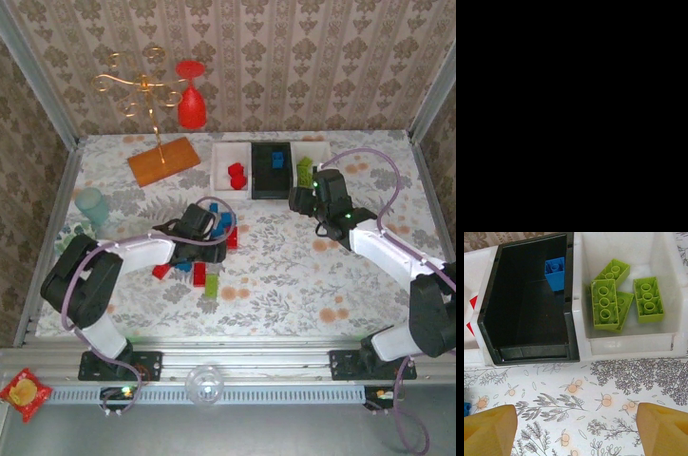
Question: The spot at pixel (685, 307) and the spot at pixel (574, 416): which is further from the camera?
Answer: The spot at pixel (574, 416)

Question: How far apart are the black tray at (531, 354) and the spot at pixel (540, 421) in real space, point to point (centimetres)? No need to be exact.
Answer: Approximately 9 cm

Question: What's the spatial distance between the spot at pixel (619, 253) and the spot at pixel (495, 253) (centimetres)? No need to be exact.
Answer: Approximately 19 cm

